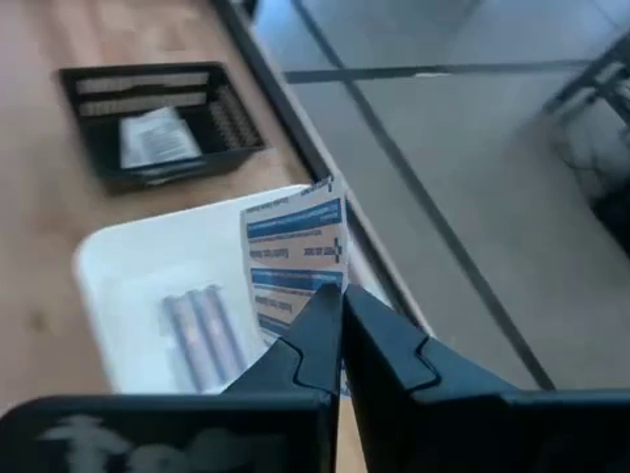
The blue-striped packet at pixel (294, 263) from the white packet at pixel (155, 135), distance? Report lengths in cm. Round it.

31

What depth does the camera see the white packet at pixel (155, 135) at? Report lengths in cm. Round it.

39

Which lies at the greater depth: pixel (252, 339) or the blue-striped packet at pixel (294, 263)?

pixel (252, 339)

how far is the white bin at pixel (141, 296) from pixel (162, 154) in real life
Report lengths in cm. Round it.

14

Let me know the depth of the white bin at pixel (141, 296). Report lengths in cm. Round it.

34

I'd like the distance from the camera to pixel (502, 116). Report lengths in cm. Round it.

248

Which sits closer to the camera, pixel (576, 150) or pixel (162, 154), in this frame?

pixel (162, 154)

